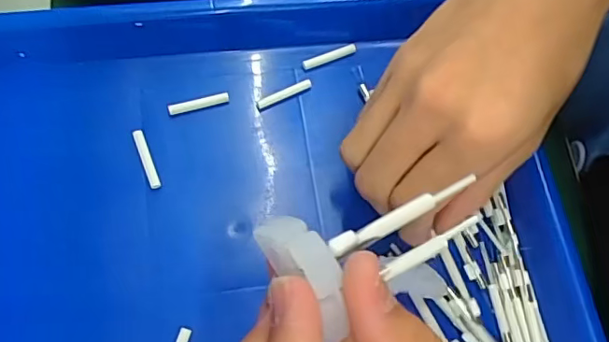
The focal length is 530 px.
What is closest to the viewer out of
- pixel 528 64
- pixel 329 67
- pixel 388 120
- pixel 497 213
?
pixel 528 64

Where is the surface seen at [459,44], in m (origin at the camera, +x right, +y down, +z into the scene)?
(0.065, -0.053, 0.224)

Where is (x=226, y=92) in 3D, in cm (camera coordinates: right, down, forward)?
(-4.4, -4.4, 30.0)

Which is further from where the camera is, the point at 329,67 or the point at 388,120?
the point at 329,67

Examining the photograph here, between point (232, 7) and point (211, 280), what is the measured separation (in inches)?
5.81

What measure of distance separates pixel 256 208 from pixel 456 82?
0.406ft

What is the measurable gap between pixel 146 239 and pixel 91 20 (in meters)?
0.120

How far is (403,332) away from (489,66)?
0.127 meters

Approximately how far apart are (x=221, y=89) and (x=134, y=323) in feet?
0.435

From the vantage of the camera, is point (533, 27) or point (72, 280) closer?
point (533, 27)

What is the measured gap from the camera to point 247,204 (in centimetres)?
28.5

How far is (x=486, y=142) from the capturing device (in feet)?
0.693

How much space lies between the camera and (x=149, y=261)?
0.267 metres

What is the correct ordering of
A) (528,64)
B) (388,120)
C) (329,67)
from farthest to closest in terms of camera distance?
(329,67)
(388,120)
(528,64)

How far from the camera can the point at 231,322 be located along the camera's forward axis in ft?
0.850

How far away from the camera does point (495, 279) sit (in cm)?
27.9

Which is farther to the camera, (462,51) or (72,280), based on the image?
(72,280)

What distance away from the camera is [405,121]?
224mm

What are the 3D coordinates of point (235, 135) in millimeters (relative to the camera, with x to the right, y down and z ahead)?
(-38, -20, 297)

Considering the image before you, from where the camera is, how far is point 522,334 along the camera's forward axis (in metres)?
0.270

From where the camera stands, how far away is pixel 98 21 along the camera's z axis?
28.3cm

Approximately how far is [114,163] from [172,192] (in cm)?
3.3

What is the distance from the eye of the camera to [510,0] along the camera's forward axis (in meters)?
0.225
